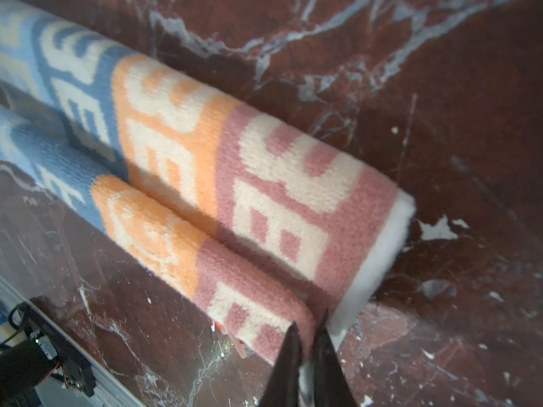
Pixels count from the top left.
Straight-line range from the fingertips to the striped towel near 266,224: 2 in.
